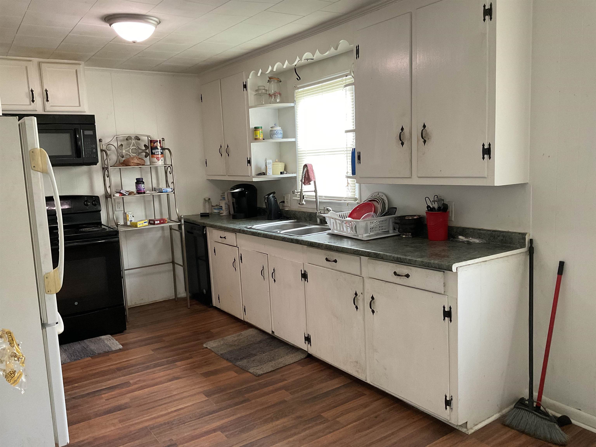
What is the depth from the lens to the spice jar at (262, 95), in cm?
432.8
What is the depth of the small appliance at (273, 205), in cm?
460.2
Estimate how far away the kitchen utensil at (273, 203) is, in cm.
460.2
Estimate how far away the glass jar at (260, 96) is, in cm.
432.8
